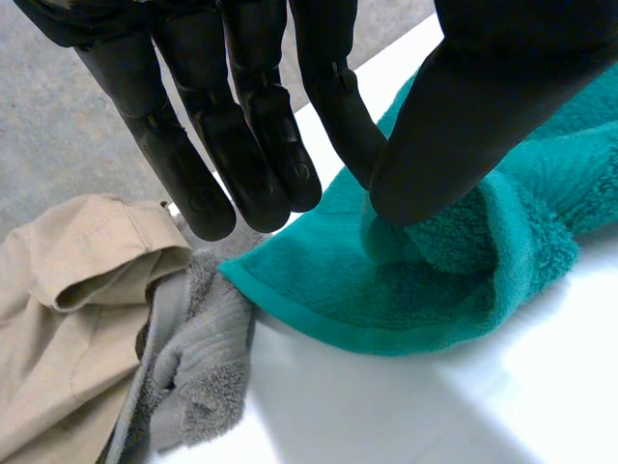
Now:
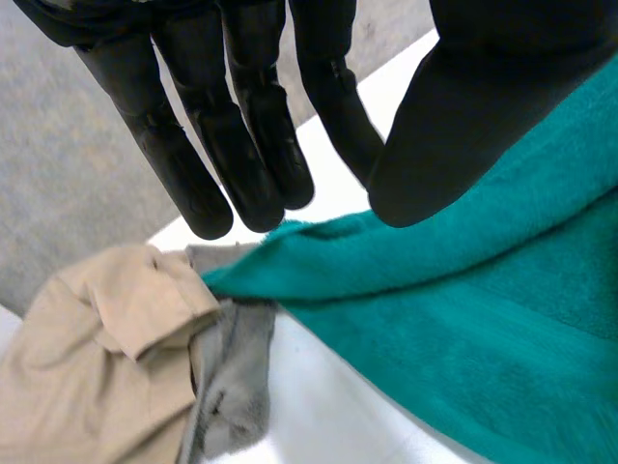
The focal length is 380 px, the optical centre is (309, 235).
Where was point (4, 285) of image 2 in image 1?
out of view
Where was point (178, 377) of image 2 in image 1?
[123, 336]
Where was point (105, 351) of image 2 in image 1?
[41, 307]
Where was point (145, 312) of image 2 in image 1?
[82, 245]
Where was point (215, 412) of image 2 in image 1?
[171, 385]
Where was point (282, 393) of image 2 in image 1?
[266, 363]
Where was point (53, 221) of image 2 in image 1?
[42, 196]
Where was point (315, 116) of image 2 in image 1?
hidden
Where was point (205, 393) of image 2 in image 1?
[154, 357]
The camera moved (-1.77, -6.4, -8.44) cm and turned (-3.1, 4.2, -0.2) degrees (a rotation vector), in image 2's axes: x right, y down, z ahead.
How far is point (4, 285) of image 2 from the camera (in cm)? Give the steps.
In image 1: out of view, so can't triangulate
Depth: about 59.3 cm
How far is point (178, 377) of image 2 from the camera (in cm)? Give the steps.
In image 1: (123, 336)
Lens distortion: small
With the camera's turn undone = (123, 336) rotated by (3.1, -4.2, 0.2) degrees = (90, 317)
Disparity in x = 90 - 178 = -88 px
Pixels from centre = 90 - 309 = -219 px
Depth = (focal length * move right - pixels from centre * move ahead) / disparity = (380 * (-1.77) - (-219) * (-8.44)) / (-88) = (-672.6 - 1848.36) / (-88) = -2520.96 / (-88) = 28.6 cm
